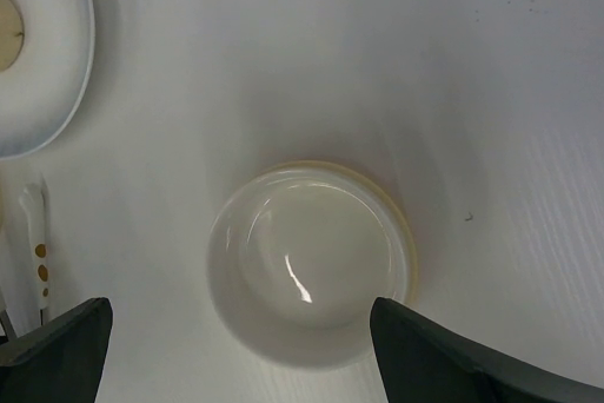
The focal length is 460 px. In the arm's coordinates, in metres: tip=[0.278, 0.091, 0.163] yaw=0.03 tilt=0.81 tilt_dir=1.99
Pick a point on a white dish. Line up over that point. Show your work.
White dish: at (309, 243)
Going straight down, the gripper lands at: (331, 250)
Error right in the image ≈ -0.014 m
Error up in the image ≈ 0.004 m
Image right, in the arm's axes = (cos(yaw), sin(yaw)) = (cos(0.03), sin(0.03)) = (1.000, 0.030)
Image up, in the arm's axes = (-sin(yaw), cos(yaw)) = (-0.030, 1.000)
Move = error right · image right + error up · image up = -0.014 · (1.000, 0.030) + 0.004 · (-0.030, 1.000) = (-0.014, 0.004) m
New position = tip + move = (0.278, 0.091) + (-0.014, 0.004) = (0.264, 0.095) m
Length of the move = √((-0.014)² + 0.004²) = 0.015 m
Lined up already (within 0.02 m)? 0.015 < 0.02, so yes
